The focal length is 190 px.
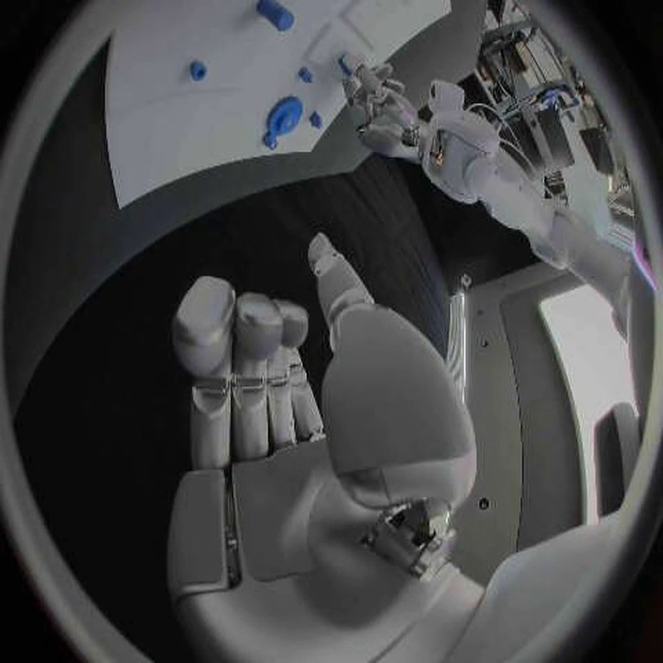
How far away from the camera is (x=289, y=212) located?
33.01 inches

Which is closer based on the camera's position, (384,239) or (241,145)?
(241,145)

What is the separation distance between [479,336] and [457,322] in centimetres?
40.9

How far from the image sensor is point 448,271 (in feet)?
8.319

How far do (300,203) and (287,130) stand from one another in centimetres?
73.7

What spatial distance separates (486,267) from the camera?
2107 millimetres

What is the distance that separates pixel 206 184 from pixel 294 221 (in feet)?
2.203

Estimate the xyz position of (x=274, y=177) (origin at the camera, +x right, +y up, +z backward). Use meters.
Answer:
(-0.119, 0.281, -0.363)

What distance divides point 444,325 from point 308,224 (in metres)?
1.931

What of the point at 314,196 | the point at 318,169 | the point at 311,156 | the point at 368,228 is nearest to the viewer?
the point at 311,156

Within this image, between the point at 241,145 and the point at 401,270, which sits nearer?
the point at 241,145

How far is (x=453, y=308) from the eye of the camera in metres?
2.320

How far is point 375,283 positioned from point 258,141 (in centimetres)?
104.8

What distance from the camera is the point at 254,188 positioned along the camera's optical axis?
344mm

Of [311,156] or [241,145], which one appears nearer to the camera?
[241,145]

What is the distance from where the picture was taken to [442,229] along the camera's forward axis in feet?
7.866

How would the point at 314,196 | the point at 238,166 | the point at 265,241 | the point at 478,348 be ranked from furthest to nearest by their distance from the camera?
the point at 478,348 → the point at 314,196 → the point at 265,241 → the point at 238,166

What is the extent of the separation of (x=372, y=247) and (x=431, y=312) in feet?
3.284

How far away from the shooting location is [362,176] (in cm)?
146.2

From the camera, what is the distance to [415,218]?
7.257 ft

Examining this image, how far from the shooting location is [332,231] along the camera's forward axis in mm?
1007

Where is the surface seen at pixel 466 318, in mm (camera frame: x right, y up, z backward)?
(1826, 130, -2036)

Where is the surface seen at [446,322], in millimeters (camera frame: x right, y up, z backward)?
(1562, 86, -2127)
